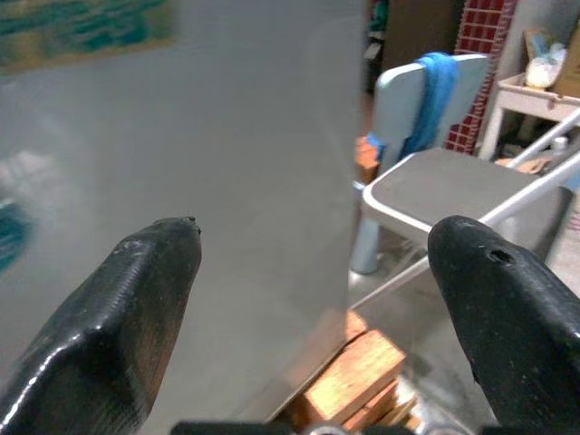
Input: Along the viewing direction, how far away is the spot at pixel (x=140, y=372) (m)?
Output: roughly 0.068 meters
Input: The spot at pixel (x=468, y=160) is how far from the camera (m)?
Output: roughly 0.968 meters
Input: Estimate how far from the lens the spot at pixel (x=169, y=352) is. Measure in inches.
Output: roughly 3.3 inches
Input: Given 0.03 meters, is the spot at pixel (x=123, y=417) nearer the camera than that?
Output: no
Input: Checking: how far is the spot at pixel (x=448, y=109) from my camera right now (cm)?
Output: roughly 100.8 centimeters
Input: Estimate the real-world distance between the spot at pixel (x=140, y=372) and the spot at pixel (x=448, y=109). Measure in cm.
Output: roughly 109.2 centimeters
